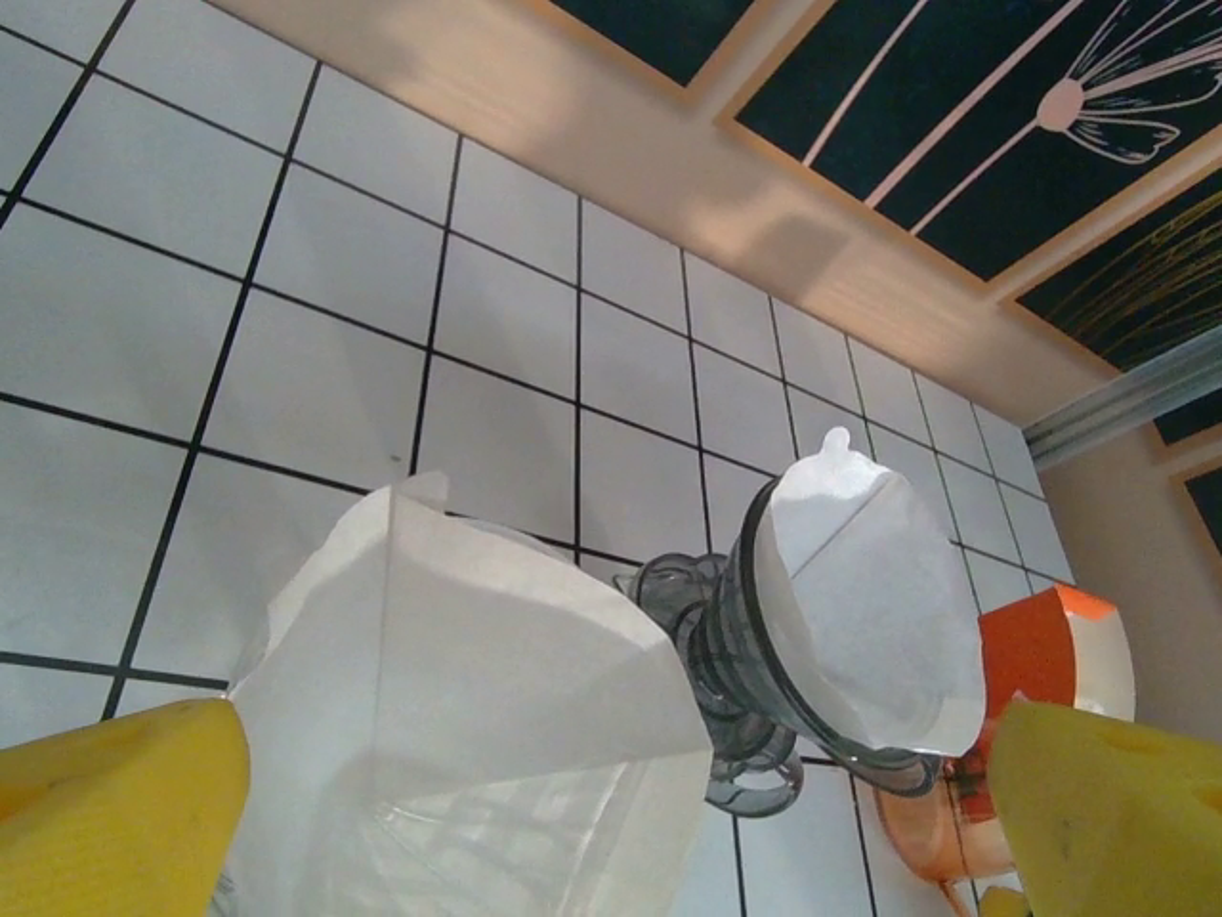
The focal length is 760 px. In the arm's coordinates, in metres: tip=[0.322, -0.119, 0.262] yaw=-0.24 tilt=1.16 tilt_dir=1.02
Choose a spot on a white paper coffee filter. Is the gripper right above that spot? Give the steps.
White paper coffee filter: at (478, 669)
Spot straight below the gripper: (208, 891)
Offset right in the image ≈ 0.022 m
Offset up in the image ≈ 0.040 m
Image right, in the arm's axes = (cos(yaw), sin(yaw)) = (cos(-0.24), sin(-0.24)) = (0.971, -0.238)
Image up, in the arm's axes = (-sin(yaw), cos(yaw)) = (0.238, 0.971)
Move = offset right × image right + offset up × image up = 0.022 × (0.971, -0.238) + 0.040 × (0.238, 0.971) = (0.031, 0.034) m
New position = tip + move = (0.322, -0.119) + (0.031, 0.034) = (0.353, -0.085) m
Distance to move = √(0.031² + 0.034²) = 0.046 m
Lined up (within 0.02 m)? 0.046 ≥ 0.02, so no
